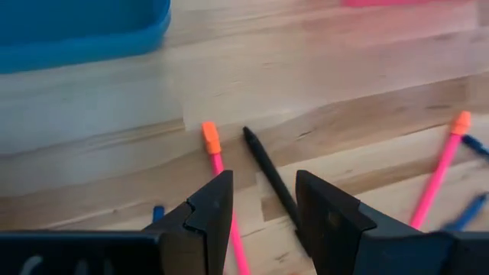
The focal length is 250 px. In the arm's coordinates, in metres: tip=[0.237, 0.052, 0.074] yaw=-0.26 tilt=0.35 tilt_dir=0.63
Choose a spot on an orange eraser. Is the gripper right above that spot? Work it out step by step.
Orange eraser: at (209, 129)
Spot straight below the gripper: (233, 154)
Error right in the image ~ -0.019 m
Error up in the image ~ 0.021 m
Image right, in the arm's axes = (cos(yaw), sin(yaw)) = (cos(-0.26), sin(-0.26)) = (0.966, -0.257)
Image up, in the arm's axes = (-sin(yaw), cos(yaw)) = (0.257, 0.966)
Move = error right * image right + error up * image up = -0.019 * (0.966, -0.257) + 0.021 * (0.257, 0.966) = (-0.013, 0.025) m
Target = tip + move = (0.237, 0.052) + (-0.013, 0.025) = (0.224, 0.077) m
Distance to move = sqrt((-0.013)**2 + 0.025**2) = 0.028 m
Lined up (within 0.02 m)? 0.028 >= 0.02, so no
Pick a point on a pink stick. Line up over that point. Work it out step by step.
Pink stick: at (216, 160)
Spot straight below the gripper: (233, 154)
Error right in the image ~ -0.014 m
Error up in the image ~ -0.004 m
Image right, in the arm's axes = (cos(yaw), sin(yaw)) = (cos(-0.26), sin(-0.26)) = (0.966, -0.257)
Image up, in the arm's axes = (-sin(yaw), cos(yaw)) = (0.257, 0.966)
Move = error right * image right + error up * image up = -0.014 * (0.966, -0.257) + (-0.004) * (0.257, 0.966) = (-0.015, 0.000) m
Target = tip + move = (0.237, 0.052) + (-0.015, 0.000) = (0.222, 0.052) m
Distance to move = sqrt((-0.015)**2 + 0.000**2) = 0.015 m
Lined up to begin with (within 0.02 m)? 0.015 < 0.02, so yes
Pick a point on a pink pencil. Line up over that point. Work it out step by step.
Pink pencil: at (461, 126)
Spot straight below the gripper: (233, 154)
Error right in the image ~ 0.229 m
Error up in the image ~ 0.022 m
Image right, in the arm's axes = (cos(yaw), sin(yaw)) = (cos(-0.26), sin(-0.26)) = (0.966, -0.257)
Image up, in the arm's axes = (-sin(yaw), cos(yaw)) = (0.257, 0.966)
Move = error right * image right + error up * image up = 0.229 * (0.966, -0.257) + 0.022 * (0.257, 0.966) = (0.227, -0.038) m
Target = tip + move = (0.237, 0.052) + (0.227, -0.038) = (0.464, 0.014) m
Distance to move = sqrt(0.227**2 + (-0.038)**2) = 0.230 m
Lined up to begin with (within 0.02 m)? 0.230 >= 0.02, so no
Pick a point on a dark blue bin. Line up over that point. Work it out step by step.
Dark blue bin: at (58, 33)
Spot straight below the gripper: (233, 154)
Error right in the image ~ -0.119 m
Error up in the image ~ 0.086 m
Image right, in the arm's axes = (cos(yaw), sin(yaw)) = (cos(-0.26), sin(-0.26)) = (0.966, -0.257)
Image up, in the arm's axes = (-sin(yaw), cos(yaw)) = (0.257, 0.966)
Move = error right * image right + error up * image up = -0.119 * (0.966, -0.257) + 0.086 * (0.257, 0.966) = (-0.093, 0.114) m
Target = tip + move = (0.237, 0.052) + (-0.093, 0.114) = (0.144, 0.166) m
Distance to move = sqrt((-0.093)**2 + 0.114**2) = 0.147 m
Lined up to begin with (within 0.02 m)? 0.147 >= 0.02, so no
